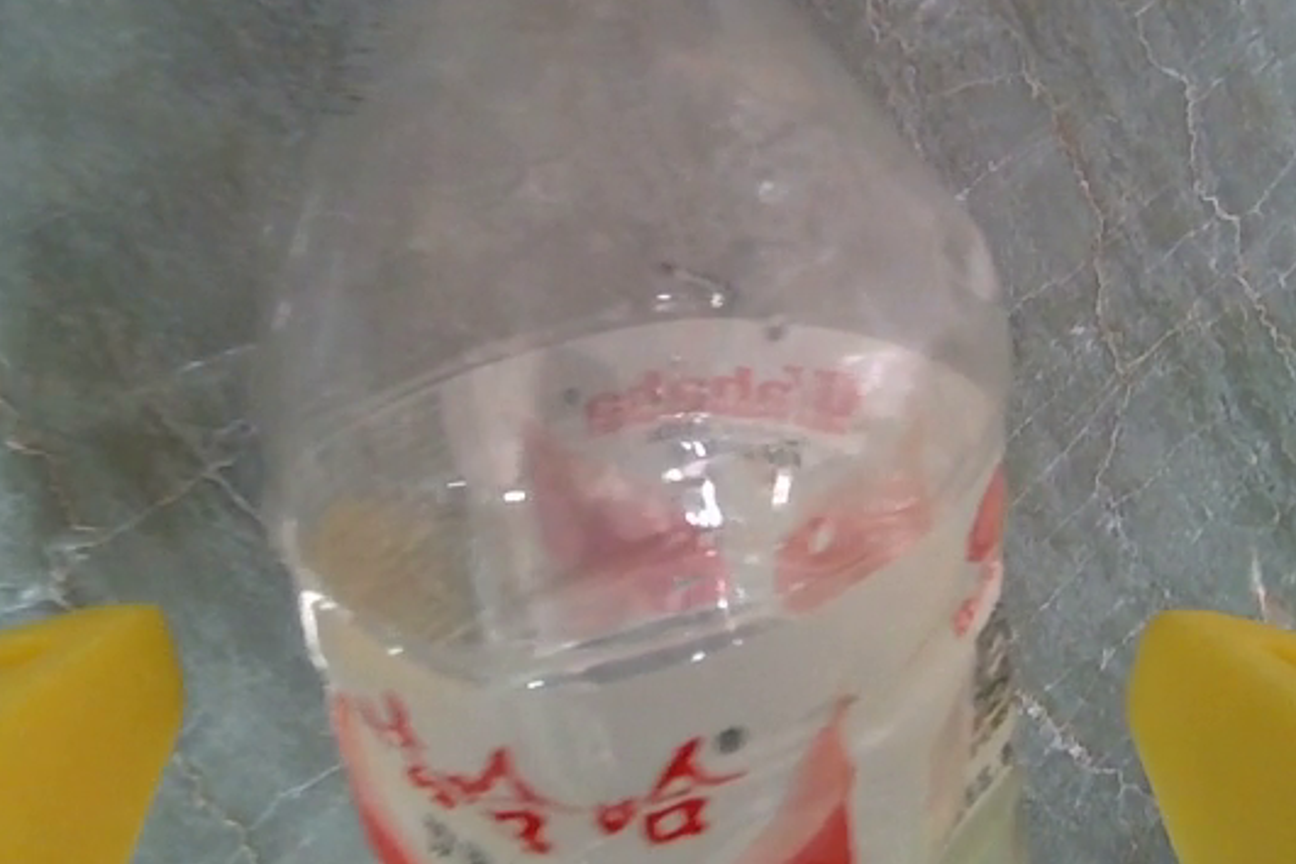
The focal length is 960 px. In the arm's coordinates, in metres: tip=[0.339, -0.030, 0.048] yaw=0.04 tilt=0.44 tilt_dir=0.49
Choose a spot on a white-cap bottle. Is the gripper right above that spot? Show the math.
White-cap bottle: at (638, 345)
Where the gripper would land: (651, 655)
Gap right in the image ≈ -0.008 m
Gap up in the image ≈ 0.037 m
Image right, in the arm's axes = (cos(yaw), sin(yaw)) = (cos(0.04), sin(0.04)) = (0.999, 0.040)
Image up, in the arm's axes = (-sin(yaw), cos(yaw)) = (-0.040, 0.999)
Move = gap right × image right + gap up × image up = -0.008 × (0.999, 0.040) + 0.037 × (-0.040, 0.999) = (-0.009, 0.037) m
Goal = tip + move = (0.339, -0.030) + (-0.009, 0.037) = (0.330, 0.007) m
Distance to move = √((-0.009)² + 0.037²) = 0.038 m
Lined up (within 0.02 m)? 0.038 ≥ 0.02, so no
